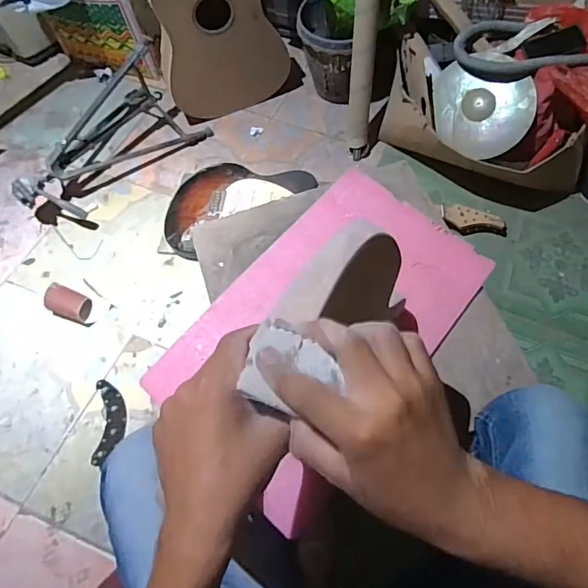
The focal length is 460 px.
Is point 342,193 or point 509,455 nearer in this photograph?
point 509,455

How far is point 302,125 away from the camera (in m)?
1.472

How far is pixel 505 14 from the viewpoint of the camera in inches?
48.63

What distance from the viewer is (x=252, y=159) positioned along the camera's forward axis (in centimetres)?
141.8

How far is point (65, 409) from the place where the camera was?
1.196m

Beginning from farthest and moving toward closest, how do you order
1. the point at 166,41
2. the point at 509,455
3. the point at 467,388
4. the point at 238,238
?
the point at 166,41 > the point at 238,238 > the point at 467,388 > the point at 509,455

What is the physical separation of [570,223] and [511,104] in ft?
1.301

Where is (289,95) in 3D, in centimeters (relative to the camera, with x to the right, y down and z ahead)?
(-1.2, -70.0, 153.4)

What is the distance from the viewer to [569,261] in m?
1.203

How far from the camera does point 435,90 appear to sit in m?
1.195

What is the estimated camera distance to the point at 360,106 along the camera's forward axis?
1.264 metres

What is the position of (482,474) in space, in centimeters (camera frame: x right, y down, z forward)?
(12.4, 11.4, 30.2)

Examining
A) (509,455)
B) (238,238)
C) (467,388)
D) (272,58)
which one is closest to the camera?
(509,455)

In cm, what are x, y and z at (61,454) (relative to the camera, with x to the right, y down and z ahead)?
(-50.0, 33.9, 115.7)

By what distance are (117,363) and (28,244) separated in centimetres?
45.8

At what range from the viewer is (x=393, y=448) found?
279 millimetres

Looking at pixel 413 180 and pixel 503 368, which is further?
pixel 413 180

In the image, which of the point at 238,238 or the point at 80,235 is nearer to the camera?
the point at 238,238

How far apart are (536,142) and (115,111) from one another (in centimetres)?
129.0

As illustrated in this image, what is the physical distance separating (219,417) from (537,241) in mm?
1192

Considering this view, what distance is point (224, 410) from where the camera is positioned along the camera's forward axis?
1.082 feet

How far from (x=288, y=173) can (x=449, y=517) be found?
1.204 metres

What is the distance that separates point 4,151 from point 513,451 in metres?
1.645
